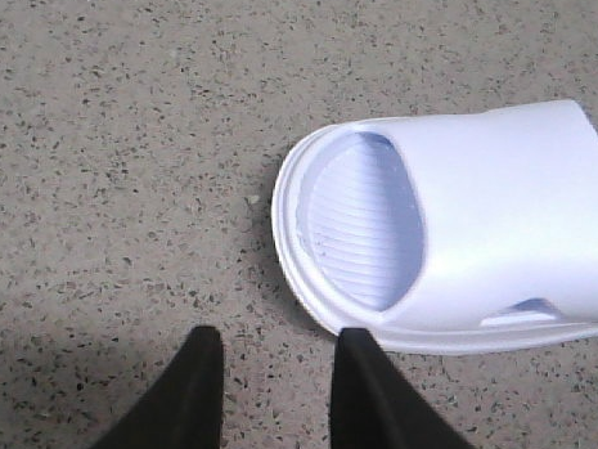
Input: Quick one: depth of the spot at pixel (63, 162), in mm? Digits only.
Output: 233
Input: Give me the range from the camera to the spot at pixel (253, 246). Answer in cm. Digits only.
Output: 24.3
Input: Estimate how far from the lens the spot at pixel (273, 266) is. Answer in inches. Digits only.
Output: 9.5
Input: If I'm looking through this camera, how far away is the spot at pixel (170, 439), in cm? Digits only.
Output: 7.7
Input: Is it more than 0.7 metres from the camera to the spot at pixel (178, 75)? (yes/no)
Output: No.
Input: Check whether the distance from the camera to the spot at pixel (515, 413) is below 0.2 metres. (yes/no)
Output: No.
